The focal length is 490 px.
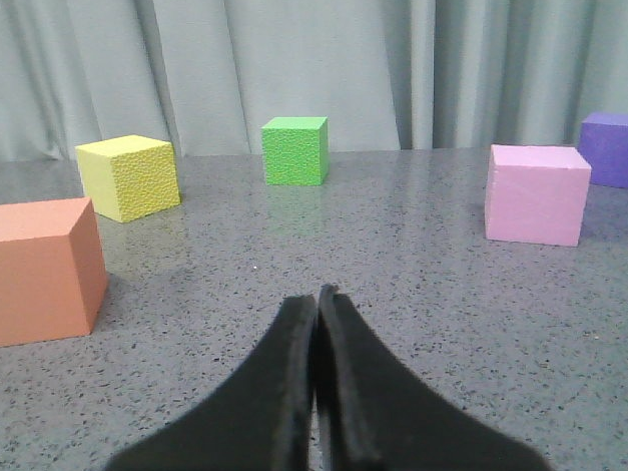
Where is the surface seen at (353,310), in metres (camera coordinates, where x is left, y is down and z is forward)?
(-0.009, 0.017, 0.113)

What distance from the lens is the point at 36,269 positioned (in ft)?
0.850

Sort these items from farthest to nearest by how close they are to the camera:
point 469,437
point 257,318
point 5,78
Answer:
point 5,78 > point 257,318 > point 469,437

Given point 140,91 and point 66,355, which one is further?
point 140,91

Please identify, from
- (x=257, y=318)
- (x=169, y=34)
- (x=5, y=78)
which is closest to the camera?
(x=257, y=318)

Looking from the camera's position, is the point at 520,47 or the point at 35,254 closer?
the point at 35,254

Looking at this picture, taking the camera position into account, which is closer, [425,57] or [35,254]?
[35,254]

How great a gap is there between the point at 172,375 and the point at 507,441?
0.211 metres

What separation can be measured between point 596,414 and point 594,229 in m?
0.215

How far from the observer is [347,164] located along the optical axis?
22.79 inches

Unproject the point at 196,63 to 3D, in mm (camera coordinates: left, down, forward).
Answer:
(140, -205, 581)

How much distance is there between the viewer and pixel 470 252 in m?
0.360

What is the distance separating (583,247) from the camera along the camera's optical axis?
0.360 metres

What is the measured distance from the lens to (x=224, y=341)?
270 mm

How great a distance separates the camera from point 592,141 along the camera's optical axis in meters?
0.474

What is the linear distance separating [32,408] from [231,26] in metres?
0.490

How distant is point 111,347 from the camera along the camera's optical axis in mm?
270

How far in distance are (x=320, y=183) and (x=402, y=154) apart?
0.154 m

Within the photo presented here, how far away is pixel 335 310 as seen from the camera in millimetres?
112

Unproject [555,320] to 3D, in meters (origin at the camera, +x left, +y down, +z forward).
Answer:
(-0.135, 0.047, 0.278)

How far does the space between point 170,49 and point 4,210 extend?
1.135 feet

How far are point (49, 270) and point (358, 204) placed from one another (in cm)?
26.9

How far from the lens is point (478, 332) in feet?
0.885
